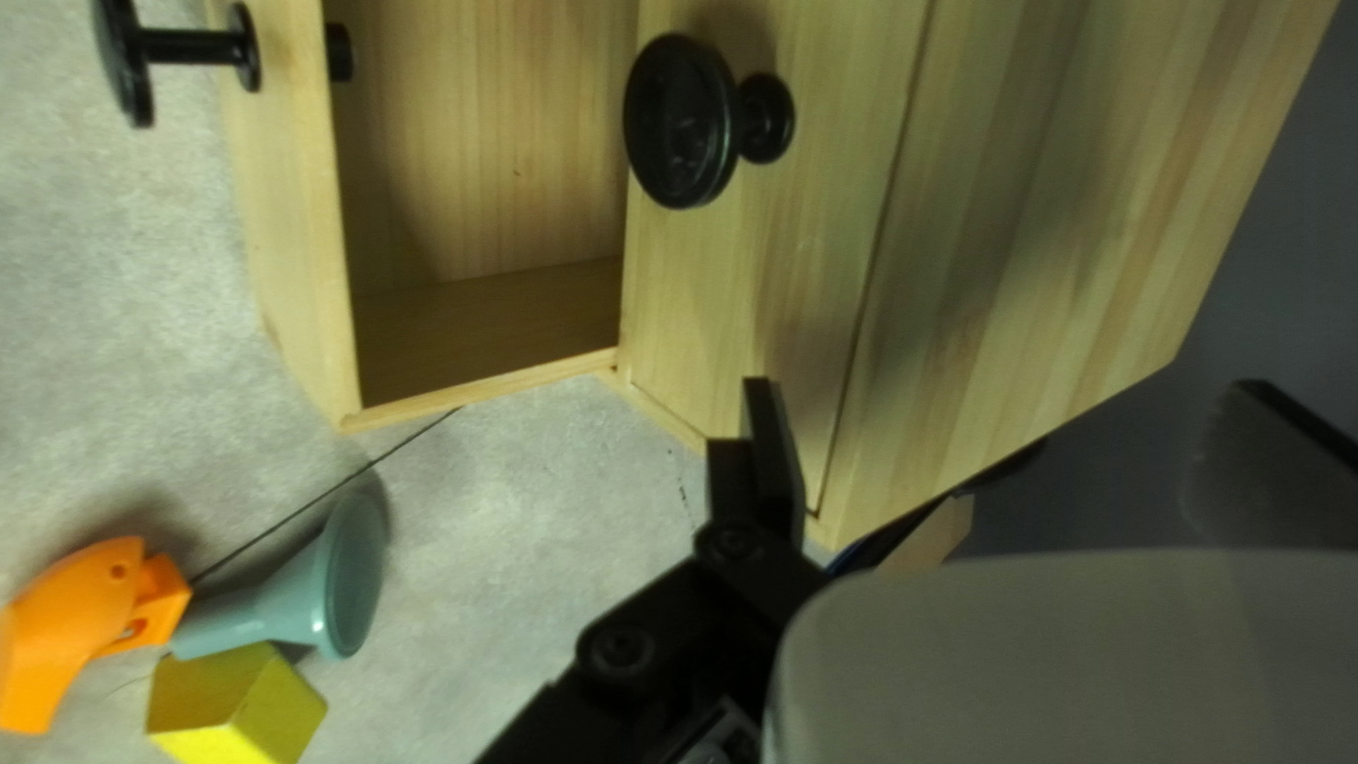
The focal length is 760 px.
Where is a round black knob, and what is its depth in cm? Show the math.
Position in the image: (700, 120)
Endpoints: (625, 97), (766, 162)
Size in the image = sqrt((766 - 625)^2 + (162 - 97)^2) = 155 px
True size ≈ 3.2 cm
Depth = focal length * true size / size in the image = 760 * 3.2 / 155 = 15.7 cm
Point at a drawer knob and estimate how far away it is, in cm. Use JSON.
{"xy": [134, 46], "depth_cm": 13.4}
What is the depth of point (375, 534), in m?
0.270
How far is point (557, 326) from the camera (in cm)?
22.2
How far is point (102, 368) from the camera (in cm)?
20.4
